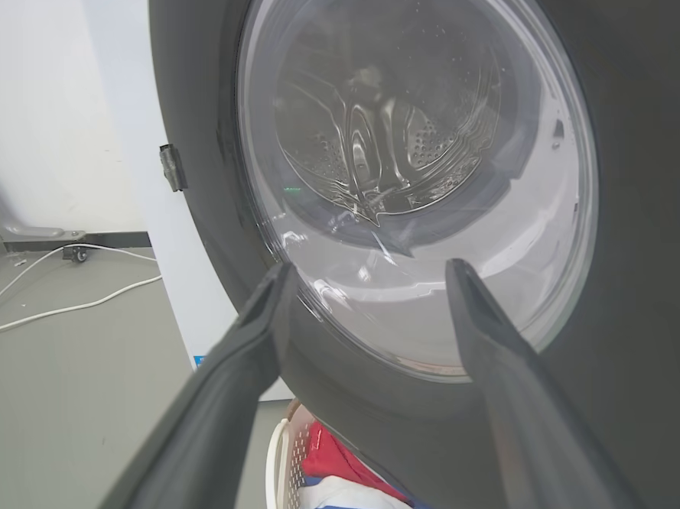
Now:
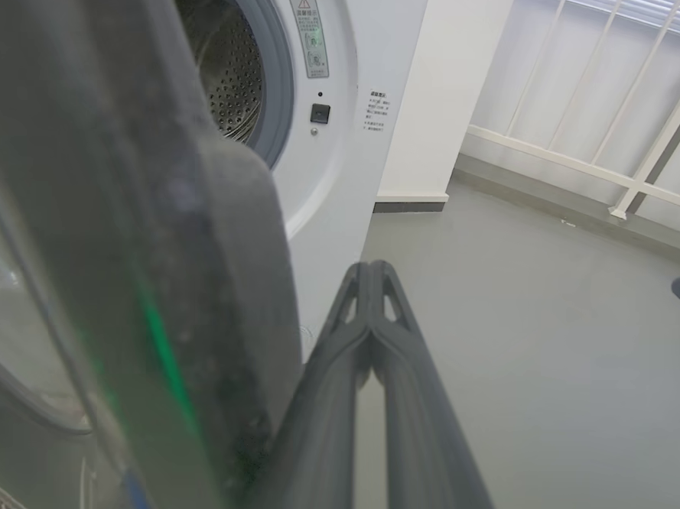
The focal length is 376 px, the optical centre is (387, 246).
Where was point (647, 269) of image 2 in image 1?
out of view
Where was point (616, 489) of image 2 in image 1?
out of view
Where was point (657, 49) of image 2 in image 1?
out of view
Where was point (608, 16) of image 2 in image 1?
out of view
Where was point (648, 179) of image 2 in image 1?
out of view
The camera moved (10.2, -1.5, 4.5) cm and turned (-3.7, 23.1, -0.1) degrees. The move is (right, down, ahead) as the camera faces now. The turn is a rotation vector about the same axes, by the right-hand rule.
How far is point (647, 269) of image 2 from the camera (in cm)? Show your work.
Same point in image 1: out of view, so can't triangulate
Depth by eye ~ 146.6 cm
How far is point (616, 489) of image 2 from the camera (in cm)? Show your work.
Same point in image 1: out of view, so can't triangulate
Depth by eye ~ 65.5 cm
